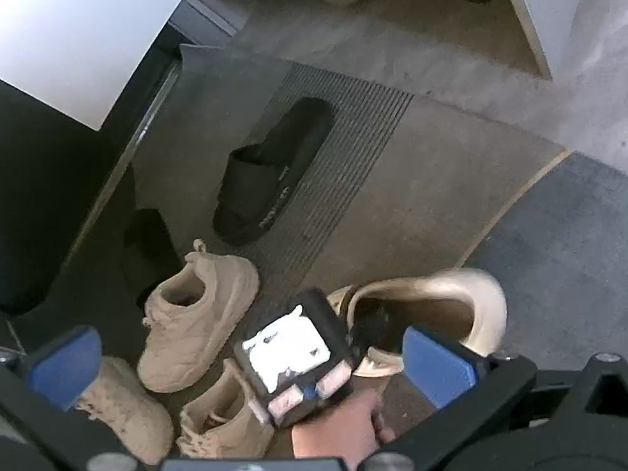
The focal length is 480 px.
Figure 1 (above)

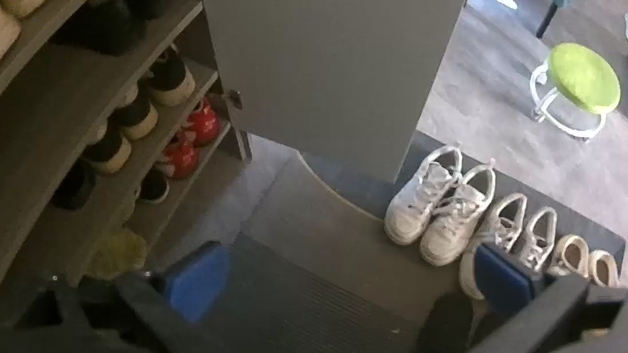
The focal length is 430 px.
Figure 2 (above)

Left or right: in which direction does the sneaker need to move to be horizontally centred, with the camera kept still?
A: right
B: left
B
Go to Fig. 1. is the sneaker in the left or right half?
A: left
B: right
A
